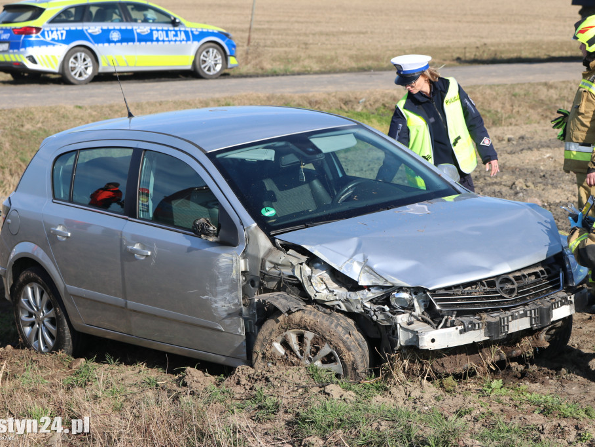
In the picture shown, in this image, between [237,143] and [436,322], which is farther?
[237,143]

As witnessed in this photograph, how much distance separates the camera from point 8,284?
11.9 metres

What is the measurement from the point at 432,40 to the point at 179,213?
191 feet

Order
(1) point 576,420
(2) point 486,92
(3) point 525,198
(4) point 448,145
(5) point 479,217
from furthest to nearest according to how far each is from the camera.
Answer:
1. (2) point 486,92
2. (3) point 525,198
3. (4) point 448,145
4. (5) point 479,217
5. (1) point 576,420

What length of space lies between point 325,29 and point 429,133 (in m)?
67.4

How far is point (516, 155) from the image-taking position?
23667mm

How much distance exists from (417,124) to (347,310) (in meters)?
4.77

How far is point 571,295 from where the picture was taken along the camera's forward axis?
867 cm

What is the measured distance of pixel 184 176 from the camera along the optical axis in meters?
9.59

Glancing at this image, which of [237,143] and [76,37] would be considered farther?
[76,37]

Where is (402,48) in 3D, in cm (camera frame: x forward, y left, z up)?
(5718, -399, 663)

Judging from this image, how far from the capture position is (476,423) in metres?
7.55

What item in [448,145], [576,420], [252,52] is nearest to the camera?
[576,420]

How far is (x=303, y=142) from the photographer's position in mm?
10156

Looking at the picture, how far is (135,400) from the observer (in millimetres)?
8634

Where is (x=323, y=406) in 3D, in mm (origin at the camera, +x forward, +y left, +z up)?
(7691, -133, -929)

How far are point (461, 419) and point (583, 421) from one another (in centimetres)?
66

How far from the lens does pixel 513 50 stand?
181 ft

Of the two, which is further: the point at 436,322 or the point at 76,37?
the point at 76,37

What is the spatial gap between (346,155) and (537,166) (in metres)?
12.4

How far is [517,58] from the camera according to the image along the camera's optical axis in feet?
158

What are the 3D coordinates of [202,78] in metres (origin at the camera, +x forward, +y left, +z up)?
(36.69, 2.31, 3.51)

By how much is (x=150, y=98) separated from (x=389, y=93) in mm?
5002
